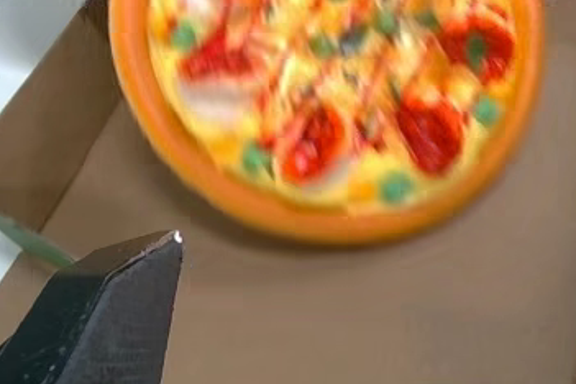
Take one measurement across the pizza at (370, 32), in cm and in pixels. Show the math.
True span ≈ 16.3 cm
Endpoints: (110, 32), (539, 32)
Span in pixels = 539 − 110 = 429 px
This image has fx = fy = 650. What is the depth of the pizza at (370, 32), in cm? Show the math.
Distance from the camera = focal length × true span ÷ span in pixels = 650 × 16.3 ÷ 429 = 24.7 cm
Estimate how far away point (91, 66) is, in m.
0.278
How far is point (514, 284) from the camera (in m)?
0.248
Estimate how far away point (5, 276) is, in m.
0.250
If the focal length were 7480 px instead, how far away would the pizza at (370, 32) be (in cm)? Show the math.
Distance from the camera = focal length × true span ÷ span in pixels = 7480 × 16.3 ÷ 429 = 284.2 cm
